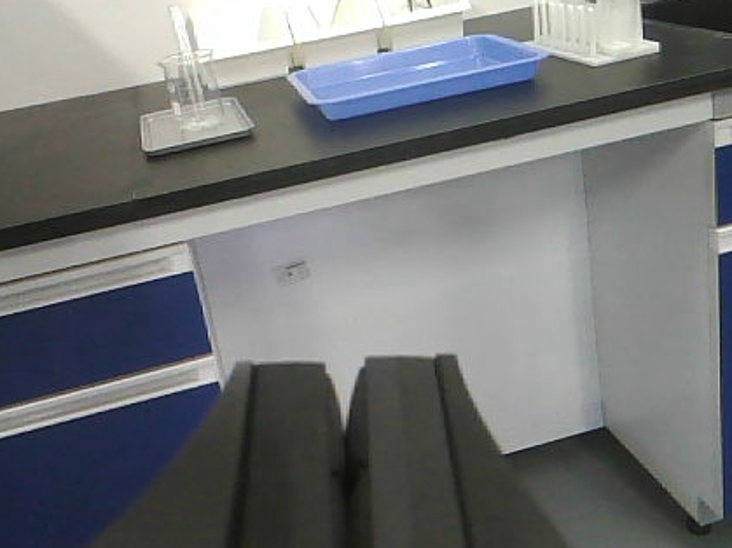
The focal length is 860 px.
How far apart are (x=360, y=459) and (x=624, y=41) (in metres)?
1.189

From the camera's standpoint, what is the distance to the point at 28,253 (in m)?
0.926

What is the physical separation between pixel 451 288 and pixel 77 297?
0.703 m

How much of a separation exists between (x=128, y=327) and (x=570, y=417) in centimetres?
95.0

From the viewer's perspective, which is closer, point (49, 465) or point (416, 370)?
point (416, 370)

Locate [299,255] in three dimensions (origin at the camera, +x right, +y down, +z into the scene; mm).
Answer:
(-108, -30, 1401)

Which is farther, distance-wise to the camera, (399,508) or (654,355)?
(654,355)

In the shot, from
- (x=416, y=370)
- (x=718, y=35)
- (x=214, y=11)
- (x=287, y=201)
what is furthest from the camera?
(x=214, y=11)

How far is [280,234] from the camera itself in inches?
54.35

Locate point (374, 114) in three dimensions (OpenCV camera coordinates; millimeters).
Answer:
(12, -205, 1093)

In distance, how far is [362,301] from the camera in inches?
57.37

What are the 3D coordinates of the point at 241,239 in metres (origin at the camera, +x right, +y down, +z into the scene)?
(-0.197, -0.054, 1.367)

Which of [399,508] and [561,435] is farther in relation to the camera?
[561,435]

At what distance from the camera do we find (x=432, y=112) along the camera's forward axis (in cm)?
106.0

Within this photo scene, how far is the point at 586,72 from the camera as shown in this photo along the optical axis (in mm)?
1130

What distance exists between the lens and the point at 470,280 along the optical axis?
4.895 feet

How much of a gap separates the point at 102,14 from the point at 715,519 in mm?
1325

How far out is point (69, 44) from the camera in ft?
5.072

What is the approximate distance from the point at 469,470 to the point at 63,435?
1.013 metres

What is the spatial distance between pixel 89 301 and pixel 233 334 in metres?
0.468

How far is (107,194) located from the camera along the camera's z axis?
95.6 cm

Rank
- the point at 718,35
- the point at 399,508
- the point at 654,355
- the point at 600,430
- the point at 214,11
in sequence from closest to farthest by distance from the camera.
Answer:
the point at 399,508 < the point at 718,35 < the point at 654,355 < the point at 214,11 < the point at 600,430

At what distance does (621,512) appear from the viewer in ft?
4.926
